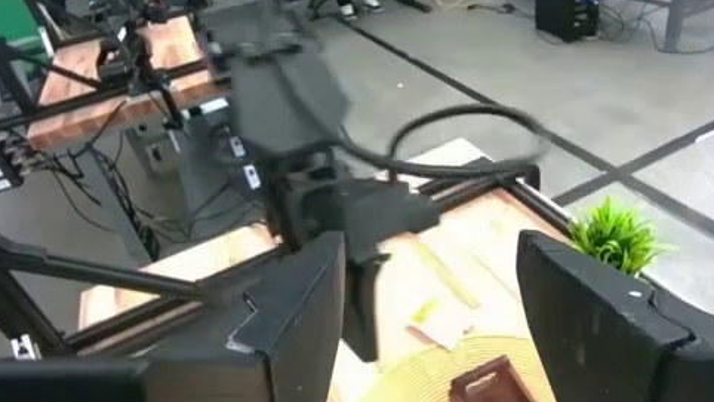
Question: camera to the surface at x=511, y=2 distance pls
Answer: 4.123 m.

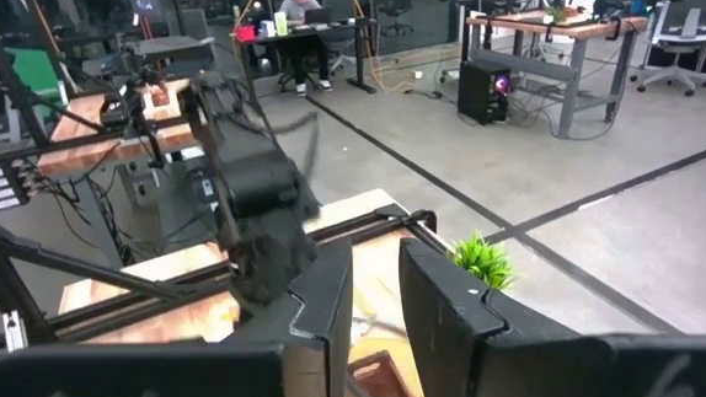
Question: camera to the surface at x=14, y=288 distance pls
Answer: 0.604 m.

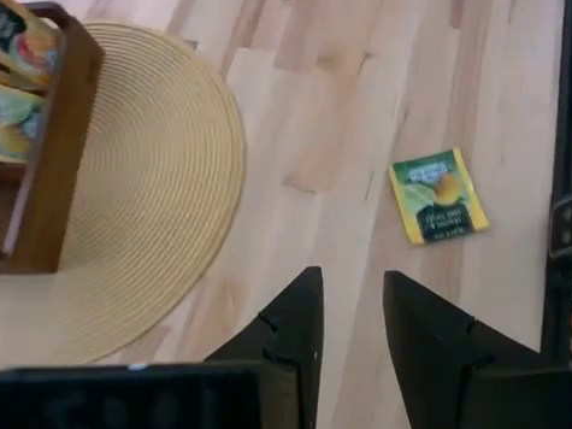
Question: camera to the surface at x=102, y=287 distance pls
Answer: 0.347 m.

